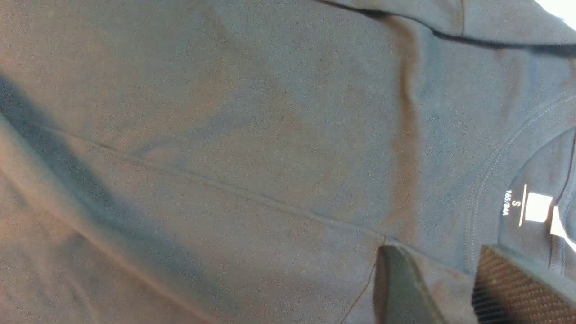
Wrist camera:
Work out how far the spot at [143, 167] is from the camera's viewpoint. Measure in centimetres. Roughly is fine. 27 cm
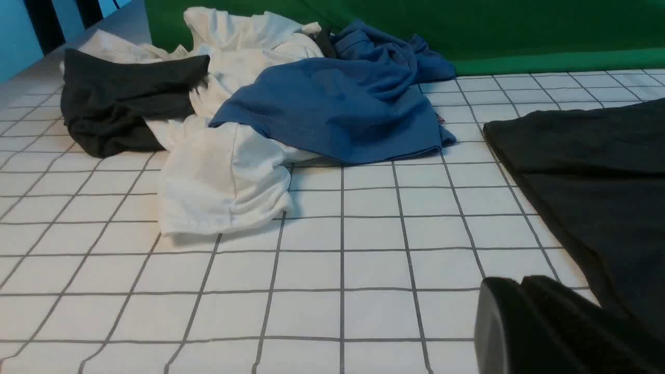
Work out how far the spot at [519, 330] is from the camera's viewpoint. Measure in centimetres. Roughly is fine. 9 cm
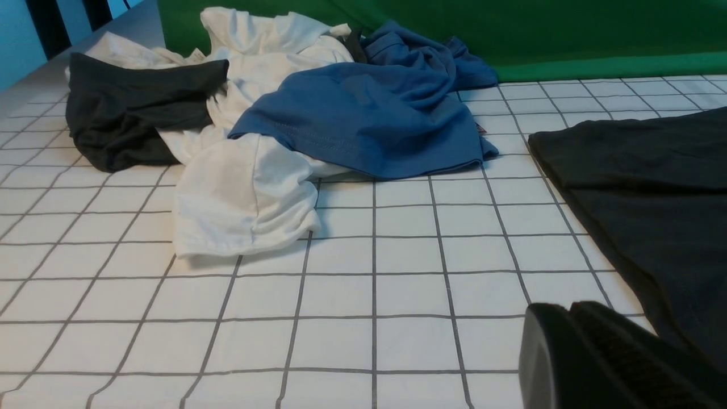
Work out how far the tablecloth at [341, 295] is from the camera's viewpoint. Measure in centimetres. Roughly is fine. 33 cm
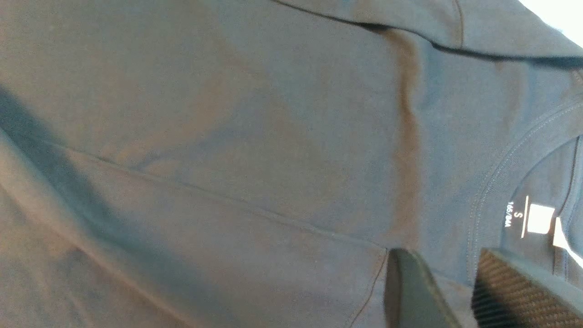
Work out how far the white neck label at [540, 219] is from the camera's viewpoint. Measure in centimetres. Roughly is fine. 31 cm
